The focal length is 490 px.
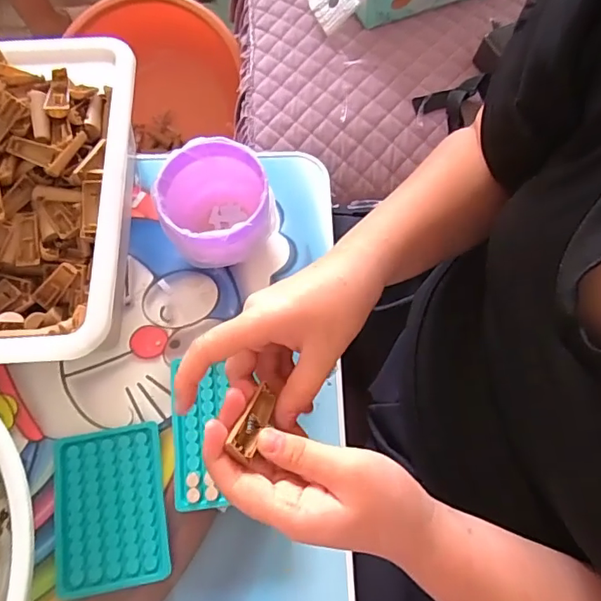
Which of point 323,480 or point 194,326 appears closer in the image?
point 323,480

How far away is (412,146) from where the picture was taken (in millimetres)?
672

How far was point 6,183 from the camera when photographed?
1.456ft

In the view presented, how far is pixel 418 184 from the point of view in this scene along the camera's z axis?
0.388 meters

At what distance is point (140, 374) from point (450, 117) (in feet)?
1.664

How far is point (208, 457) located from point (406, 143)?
535 mm

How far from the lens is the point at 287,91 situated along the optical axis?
70.3cm

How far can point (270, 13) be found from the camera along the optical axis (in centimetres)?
76.1

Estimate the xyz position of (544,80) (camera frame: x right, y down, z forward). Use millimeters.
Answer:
(134, -121, 267)

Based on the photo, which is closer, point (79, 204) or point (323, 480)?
point (323, 480)

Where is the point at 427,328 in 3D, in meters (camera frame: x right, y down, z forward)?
(0.110, 0.023, 0.434)

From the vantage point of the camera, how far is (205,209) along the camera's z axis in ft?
1.784

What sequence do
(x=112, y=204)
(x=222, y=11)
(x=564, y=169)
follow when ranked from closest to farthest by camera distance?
1. (x=564, y=169)
2. (x=112, y=204)
3. (x=222, y=11)

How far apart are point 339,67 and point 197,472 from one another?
57.6 centimetres

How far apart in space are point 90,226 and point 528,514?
0.422 meters

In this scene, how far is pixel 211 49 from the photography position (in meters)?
0.950

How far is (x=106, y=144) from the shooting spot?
45.6cm

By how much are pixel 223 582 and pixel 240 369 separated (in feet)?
0.752

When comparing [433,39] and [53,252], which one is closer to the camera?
[53,252]

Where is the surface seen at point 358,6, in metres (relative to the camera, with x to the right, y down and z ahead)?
(0.082, -0.425, 0.688)

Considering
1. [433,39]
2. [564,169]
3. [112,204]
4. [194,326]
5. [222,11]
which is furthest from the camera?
[222,11]

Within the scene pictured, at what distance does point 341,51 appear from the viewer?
2.321 ft

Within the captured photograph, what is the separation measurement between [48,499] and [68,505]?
2.1cm
